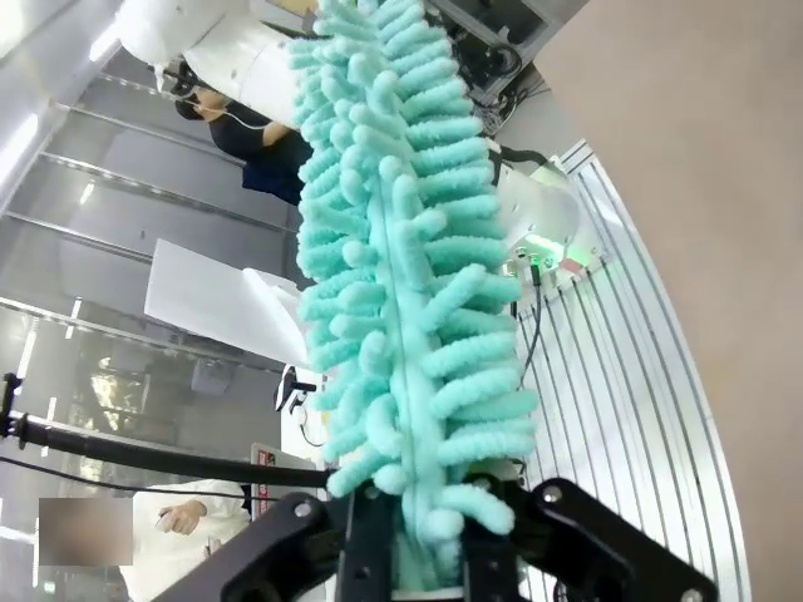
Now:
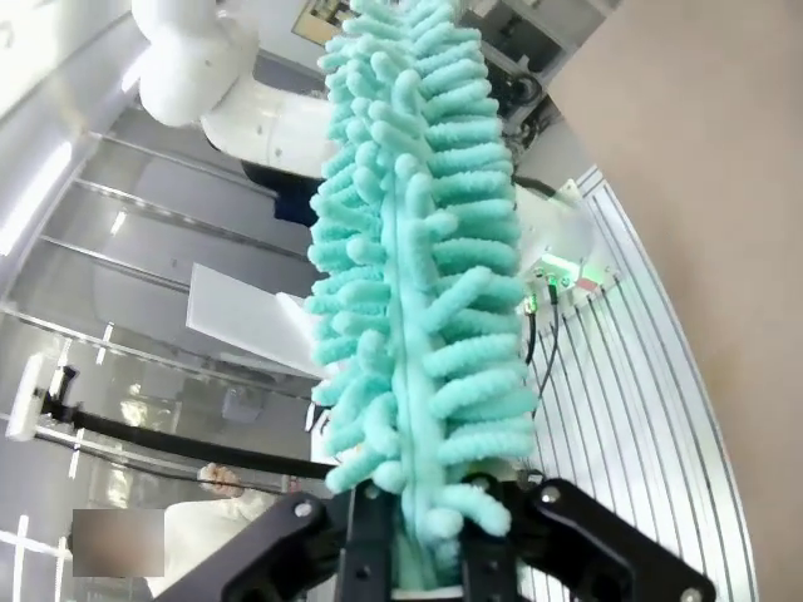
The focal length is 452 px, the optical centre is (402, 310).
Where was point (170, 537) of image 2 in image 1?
[139, 523]
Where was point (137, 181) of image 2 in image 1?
[105, 152]
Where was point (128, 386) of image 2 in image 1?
[97, 360]
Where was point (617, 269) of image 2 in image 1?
[604, 250]
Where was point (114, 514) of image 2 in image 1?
[86, 501]
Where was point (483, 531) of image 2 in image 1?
on the gripper
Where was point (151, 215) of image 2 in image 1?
[119, 186]
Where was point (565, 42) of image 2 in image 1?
[548, 15]
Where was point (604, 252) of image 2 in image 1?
[590, 233]
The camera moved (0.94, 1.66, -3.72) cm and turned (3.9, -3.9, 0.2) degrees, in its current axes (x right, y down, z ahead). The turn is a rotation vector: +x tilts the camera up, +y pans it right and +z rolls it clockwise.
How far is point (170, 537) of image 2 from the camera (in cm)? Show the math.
Match in image 1: (139, 523)
Lens distortion: too large to triangulate
Estimated depth: about 104.1 cm
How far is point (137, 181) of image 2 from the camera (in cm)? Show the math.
Match in image 1: (105, 152)
Lens distortion: too large to triangulate
Estimated depth: about 283.2 cm
